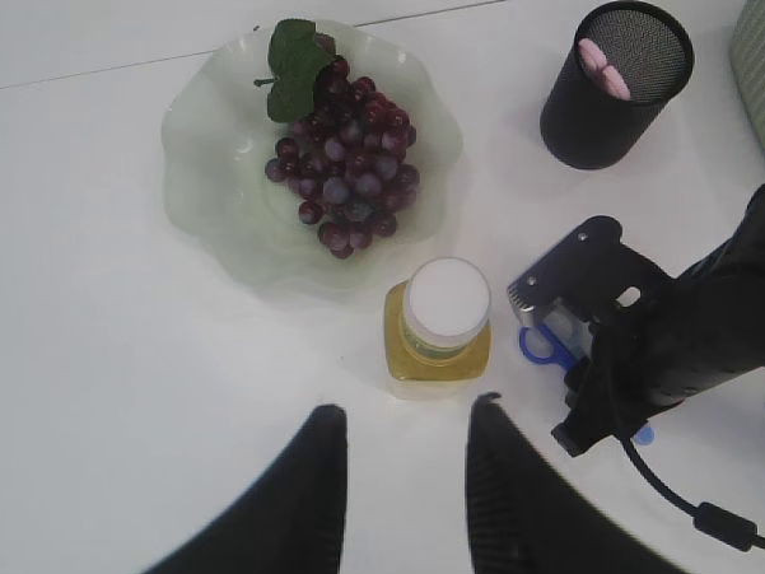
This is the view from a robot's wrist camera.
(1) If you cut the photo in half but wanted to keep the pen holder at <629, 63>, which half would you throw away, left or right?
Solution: Left
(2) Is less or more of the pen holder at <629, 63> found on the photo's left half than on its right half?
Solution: Less
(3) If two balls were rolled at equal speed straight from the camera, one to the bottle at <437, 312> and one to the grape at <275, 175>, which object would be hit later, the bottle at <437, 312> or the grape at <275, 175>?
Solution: The grape
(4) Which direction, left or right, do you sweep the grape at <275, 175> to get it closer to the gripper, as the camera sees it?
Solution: Right
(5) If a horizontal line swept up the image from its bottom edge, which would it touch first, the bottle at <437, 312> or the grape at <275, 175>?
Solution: The bottle
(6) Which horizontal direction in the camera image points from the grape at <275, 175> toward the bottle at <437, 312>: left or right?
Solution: Right
